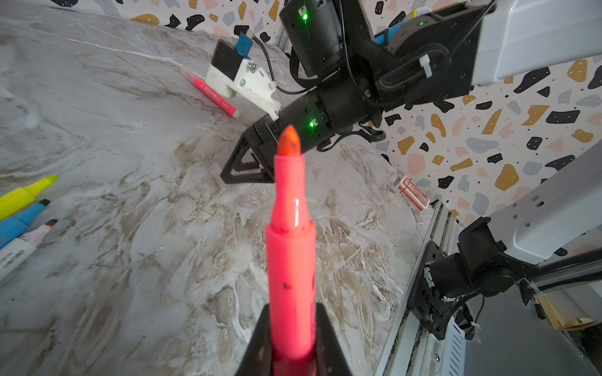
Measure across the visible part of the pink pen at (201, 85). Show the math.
Actual size ≈ 14.7 cm
Endpoints: (181, 68), (238, 116)
Size in pixels = √((238 - 181)² + (116 - 68)²) = 75 px
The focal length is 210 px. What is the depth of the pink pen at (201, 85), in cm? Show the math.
Distance = focal length × actual size / size in pixels = 210 × 14.7 / 75 = 41.2 cm
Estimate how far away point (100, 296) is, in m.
0.187
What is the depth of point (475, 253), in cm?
32.2
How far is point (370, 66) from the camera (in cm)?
20.6
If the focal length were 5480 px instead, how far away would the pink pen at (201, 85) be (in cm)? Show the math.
Distance = focal length × actual size / size in pixels = 5480 × 14.7 / 75 = 1074.1 cm
